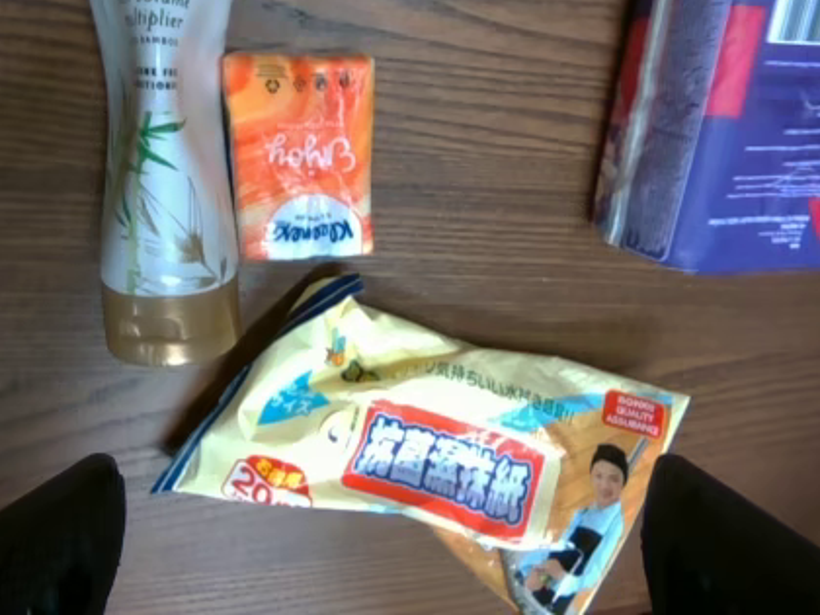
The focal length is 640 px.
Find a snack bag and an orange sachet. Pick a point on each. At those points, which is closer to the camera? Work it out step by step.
Snack bag: at (381, 418), depth ≈ 27.1 cm
Orange sachet: at (299, 96), depth ≈ 21.6 cm
Comparison: 21.6 < 27.1
Closer: orange sachet
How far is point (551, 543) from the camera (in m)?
0.272
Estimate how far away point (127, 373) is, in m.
0.274
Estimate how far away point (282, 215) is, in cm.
23.2
